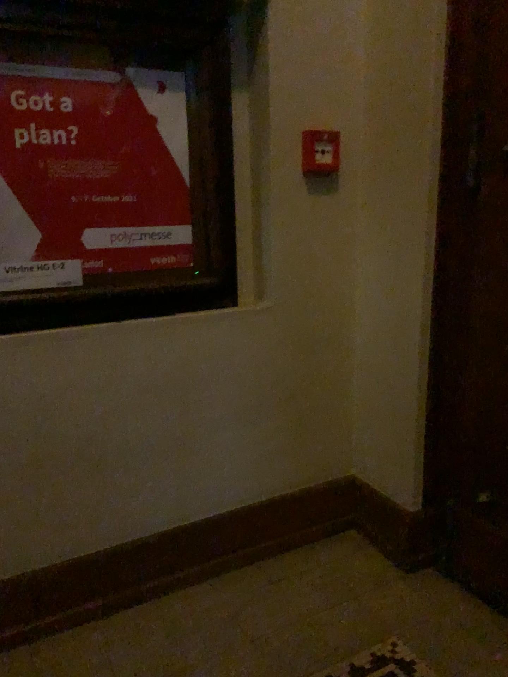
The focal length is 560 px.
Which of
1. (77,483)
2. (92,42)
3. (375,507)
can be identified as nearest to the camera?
(92,42)

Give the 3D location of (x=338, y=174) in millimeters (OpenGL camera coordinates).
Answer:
(310, 566, -2021)

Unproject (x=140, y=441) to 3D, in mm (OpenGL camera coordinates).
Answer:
(-373, -366, -1853)

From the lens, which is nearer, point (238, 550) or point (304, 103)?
point (304, 103)

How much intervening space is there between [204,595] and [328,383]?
34.6 inches

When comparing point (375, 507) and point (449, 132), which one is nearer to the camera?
point (449, 132)

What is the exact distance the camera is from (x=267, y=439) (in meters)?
2.10

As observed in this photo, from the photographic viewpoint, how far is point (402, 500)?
2.08 meters

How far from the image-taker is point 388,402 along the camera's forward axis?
2100 millimetres

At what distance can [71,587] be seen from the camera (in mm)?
1799

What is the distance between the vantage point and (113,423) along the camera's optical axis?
1796 mm

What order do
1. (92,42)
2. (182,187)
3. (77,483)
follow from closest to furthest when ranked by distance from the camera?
(92,42)
(77,483)
(182,187)

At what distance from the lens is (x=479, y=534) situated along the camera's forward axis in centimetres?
186

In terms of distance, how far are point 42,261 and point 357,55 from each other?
1266 mm

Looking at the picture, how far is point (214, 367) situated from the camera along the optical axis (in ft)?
6.34

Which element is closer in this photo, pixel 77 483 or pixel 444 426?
pixel 77 483

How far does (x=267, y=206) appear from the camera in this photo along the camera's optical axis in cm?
199

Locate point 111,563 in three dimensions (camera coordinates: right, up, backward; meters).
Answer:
(-0.47, -0.77, -1.85)

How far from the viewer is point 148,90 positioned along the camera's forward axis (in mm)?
1776

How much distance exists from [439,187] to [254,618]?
1.52m

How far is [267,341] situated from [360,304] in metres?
0.40

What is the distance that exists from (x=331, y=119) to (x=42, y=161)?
980mm

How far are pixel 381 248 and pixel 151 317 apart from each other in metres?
0.88
